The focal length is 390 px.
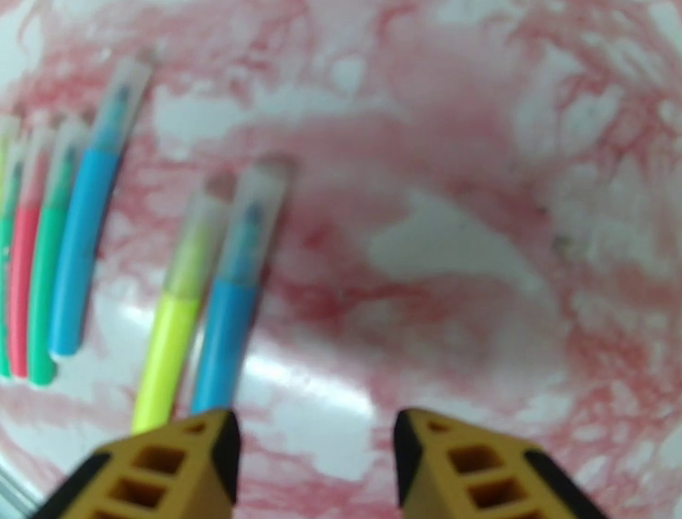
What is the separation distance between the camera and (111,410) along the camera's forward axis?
0.492 feet

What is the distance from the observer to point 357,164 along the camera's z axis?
0.124m

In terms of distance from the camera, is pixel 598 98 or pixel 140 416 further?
pixel 140 416

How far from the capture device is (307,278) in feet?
0.433

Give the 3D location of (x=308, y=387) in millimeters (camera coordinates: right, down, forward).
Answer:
(-12, 48, 139)

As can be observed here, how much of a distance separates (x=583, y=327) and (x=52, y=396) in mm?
257

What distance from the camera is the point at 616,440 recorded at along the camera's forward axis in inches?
5.34

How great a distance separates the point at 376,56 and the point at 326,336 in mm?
98

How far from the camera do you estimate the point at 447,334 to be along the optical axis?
0.432ft

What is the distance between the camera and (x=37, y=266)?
0.413 feet

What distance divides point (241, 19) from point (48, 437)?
0.246m

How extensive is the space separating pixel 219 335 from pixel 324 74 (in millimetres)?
95

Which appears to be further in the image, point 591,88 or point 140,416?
point 140,416

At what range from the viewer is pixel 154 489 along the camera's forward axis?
0.055 metres

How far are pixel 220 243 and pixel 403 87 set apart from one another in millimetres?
82

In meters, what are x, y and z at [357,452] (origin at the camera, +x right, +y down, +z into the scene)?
(0.007, 0.078, 0.143)

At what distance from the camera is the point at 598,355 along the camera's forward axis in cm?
12.9

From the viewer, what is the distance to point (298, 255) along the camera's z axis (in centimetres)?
13.1

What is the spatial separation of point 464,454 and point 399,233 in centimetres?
7.5

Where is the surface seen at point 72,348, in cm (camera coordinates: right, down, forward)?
(-11.8, 4.1, 13.6)
